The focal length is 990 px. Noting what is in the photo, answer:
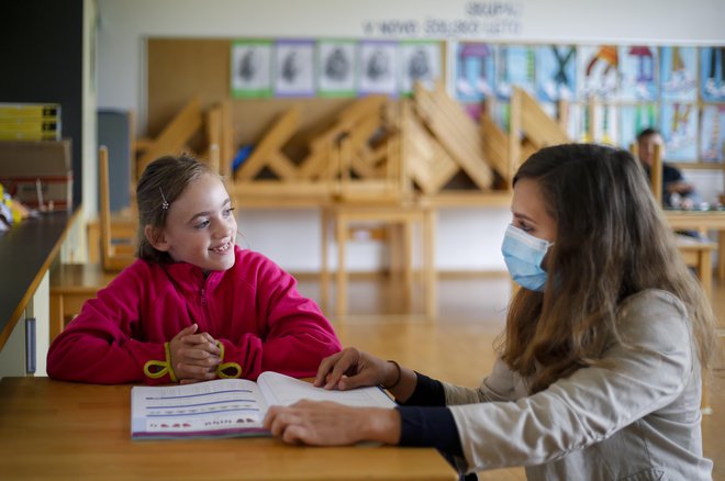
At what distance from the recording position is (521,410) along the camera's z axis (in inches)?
46.3

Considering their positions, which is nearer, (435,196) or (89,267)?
(89,267)

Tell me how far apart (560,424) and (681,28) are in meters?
6.95

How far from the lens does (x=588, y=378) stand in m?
1.23

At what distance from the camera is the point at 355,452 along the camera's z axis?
108 cm

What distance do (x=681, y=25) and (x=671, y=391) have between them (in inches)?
268

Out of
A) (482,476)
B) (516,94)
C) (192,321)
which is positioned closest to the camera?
(192,321)

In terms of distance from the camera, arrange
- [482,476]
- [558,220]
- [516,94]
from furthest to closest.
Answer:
[516,94] > [482,476] > [558,220]

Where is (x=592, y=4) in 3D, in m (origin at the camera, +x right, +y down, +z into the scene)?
(1.77, -1.81, 7.59)

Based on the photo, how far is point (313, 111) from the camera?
295 inches

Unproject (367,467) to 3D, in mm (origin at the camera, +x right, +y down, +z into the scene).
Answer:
(5, 237, 1033)

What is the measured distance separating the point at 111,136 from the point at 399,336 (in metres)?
2.49

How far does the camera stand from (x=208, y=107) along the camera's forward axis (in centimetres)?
738

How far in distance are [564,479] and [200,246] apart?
0.73 m

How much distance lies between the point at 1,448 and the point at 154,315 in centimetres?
59

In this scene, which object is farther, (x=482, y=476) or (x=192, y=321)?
(x=482, y=476)

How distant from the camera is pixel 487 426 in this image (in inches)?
45.2

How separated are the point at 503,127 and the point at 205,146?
7.49ft

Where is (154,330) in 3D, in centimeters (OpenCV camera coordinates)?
(-35, 15, 169)

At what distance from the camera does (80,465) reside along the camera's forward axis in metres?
1.04

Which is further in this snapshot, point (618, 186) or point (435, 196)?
point (435, 196)

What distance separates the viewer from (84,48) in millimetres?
5105

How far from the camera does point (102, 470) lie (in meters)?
1.02
